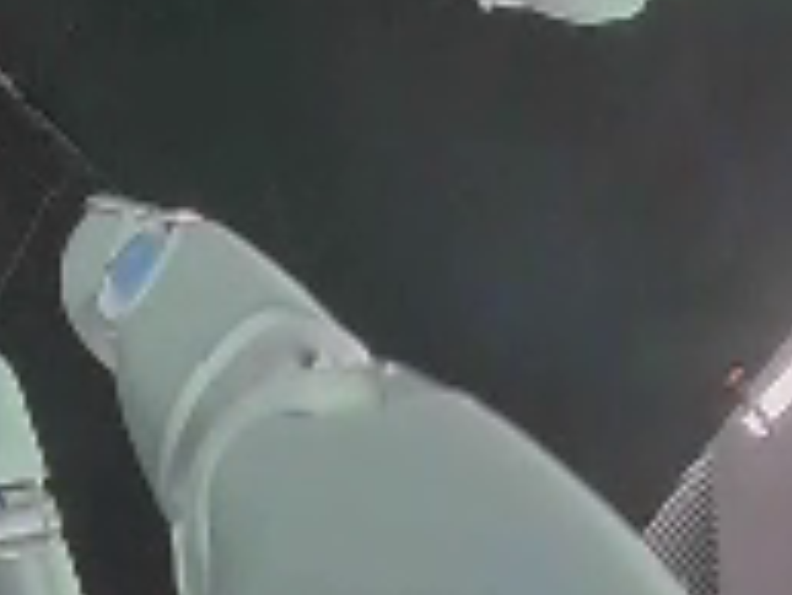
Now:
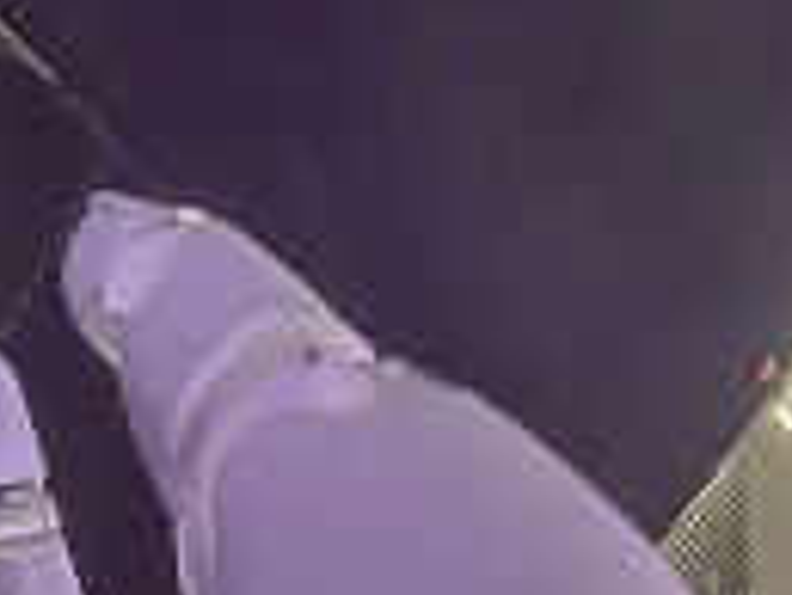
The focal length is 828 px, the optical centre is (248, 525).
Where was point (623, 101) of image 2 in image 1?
[587, 111]
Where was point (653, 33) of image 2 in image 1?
[618, 43]
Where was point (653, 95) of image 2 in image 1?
[618, 104]
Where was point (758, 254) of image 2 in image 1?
[723, 263]
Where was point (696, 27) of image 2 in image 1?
[661, 37]
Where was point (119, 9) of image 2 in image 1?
[81, 21]
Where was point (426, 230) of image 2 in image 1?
[390, 241]
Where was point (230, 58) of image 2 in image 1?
[192, 70]
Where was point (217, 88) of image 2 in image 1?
[180, 101]
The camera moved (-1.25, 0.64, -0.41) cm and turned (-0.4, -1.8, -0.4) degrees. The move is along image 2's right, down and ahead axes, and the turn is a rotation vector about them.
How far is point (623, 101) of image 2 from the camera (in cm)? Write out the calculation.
Same point in image 1: (587, 111)
Lens distortion: too large to triangulate
Depth by eye ~ 94.4 cm
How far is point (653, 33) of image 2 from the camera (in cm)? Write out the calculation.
Same point in image 1: (618, 43)
Lens distortion: too large to triangulate
Depth by eye ~ 89.8 cm
